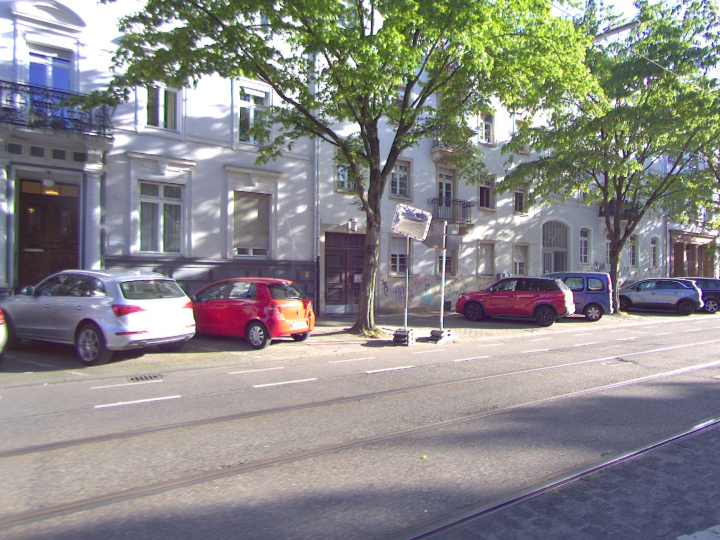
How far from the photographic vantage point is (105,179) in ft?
46.1

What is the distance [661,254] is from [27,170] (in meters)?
34.6

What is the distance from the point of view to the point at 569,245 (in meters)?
25.3

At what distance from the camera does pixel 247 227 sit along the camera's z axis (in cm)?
1629

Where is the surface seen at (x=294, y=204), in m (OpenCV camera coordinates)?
(-2.33, -2.27, 17.04)

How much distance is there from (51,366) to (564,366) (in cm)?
911

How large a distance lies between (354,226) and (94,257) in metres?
8.53

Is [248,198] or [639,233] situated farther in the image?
[639,233]

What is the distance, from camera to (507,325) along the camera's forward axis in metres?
14.6

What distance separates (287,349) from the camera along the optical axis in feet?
34.4

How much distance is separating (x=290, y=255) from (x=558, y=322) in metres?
9.75

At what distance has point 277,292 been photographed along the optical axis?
1108cm

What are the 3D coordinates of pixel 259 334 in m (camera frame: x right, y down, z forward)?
(-2.18, 1.36, 10.35)

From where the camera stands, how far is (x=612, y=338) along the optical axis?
457 inches

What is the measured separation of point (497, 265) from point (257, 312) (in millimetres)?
14995

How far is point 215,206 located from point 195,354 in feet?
22.8

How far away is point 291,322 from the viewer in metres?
10.7

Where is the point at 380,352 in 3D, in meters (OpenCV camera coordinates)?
(0.47, 1.74, 10.19)

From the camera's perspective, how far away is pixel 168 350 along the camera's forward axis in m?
10.1

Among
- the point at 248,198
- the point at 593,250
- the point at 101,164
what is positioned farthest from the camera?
the point at 593,250

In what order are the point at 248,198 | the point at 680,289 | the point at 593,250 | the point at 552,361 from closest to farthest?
the point at 552,361, the point at 248,198, the point at 680,289, the point at 593,250

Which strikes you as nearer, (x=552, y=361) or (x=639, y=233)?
(x=552, y=361)

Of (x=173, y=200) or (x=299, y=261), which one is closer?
(x=173, y=200)
